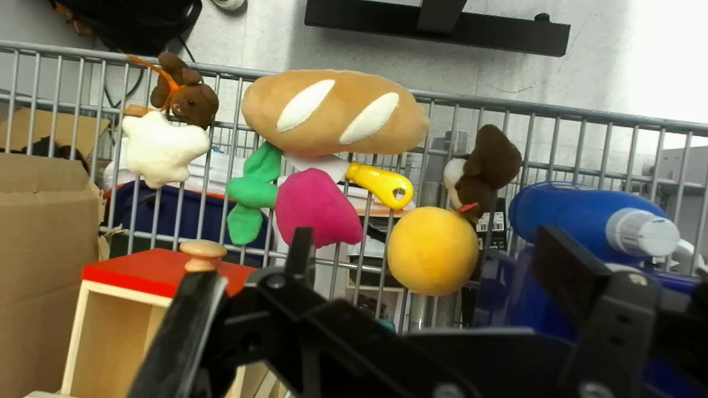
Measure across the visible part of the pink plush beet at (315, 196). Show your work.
Actual size ≈ 6.1 cm
Endpoints: (312, 168), (321, 246)
Apparent size = √((321 - 312)² + (246 - 168)²) = 79 px
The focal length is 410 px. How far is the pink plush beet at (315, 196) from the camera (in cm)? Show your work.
Depth = focal length · actual size / apparent size = 410 · 6.1 / 79 = 31.7 cm
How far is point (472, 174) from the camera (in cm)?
29.2
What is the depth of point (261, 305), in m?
0.11
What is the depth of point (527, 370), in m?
0.09
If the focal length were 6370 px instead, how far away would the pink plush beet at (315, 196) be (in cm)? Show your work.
Depth = focal length · actual size / apparent size = 6370 · 6.1 / 79 = 491.9 cm
